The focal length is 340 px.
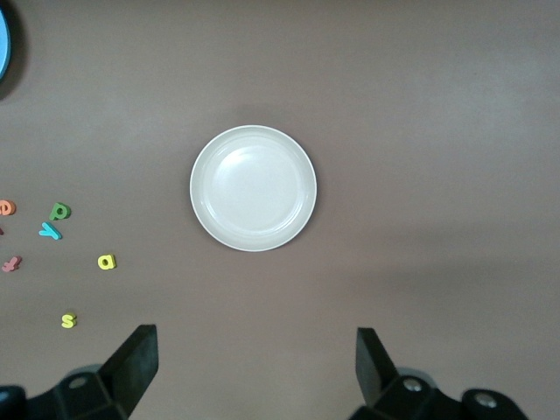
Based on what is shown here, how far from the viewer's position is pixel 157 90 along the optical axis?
537 millimetres

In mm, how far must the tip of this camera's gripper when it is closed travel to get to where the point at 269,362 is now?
482

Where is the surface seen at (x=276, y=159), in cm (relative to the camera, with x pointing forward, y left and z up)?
(54.5, 1.0, 8.3)

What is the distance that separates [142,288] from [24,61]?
410 mm

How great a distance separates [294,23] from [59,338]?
669 millimetres

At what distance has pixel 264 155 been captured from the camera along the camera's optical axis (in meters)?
0.544

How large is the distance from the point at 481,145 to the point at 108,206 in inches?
24.46

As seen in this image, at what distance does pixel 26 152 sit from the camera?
1.814 ft

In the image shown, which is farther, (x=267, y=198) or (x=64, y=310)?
(x=64, y=310)

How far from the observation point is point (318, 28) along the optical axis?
52.1 cm

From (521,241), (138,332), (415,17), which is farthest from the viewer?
(521,241)

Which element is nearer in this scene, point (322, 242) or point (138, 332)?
point (138, 332)

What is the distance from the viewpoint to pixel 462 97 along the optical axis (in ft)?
1.747

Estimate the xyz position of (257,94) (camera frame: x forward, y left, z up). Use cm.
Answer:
(53.6, 3.9, 18.6)

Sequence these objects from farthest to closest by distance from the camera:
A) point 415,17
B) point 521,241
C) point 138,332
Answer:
point 521,241 → point 415,17 → point 138,332

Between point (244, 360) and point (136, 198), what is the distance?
1.111ft

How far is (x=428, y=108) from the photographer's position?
1.756ft

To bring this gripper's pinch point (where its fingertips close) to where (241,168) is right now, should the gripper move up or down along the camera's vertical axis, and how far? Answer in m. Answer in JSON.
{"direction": "up", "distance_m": 0.129}

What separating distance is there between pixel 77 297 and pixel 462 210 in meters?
0.674

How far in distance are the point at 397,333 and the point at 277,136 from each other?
394mm

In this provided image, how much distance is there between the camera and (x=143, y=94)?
538 mm

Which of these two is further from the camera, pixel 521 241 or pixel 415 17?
pixel 521 241

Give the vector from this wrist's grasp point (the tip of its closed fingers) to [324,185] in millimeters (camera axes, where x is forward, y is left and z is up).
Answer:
(391, -79, 101)

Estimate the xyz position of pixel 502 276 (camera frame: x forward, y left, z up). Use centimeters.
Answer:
(57.1, -37.5, -11.2)

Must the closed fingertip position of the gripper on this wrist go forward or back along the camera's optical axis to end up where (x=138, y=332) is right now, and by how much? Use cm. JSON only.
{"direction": "back", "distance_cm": 2.3}

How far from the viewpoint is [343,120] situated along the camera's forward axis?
21.25 inches

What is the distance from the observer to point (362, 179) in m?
0.552
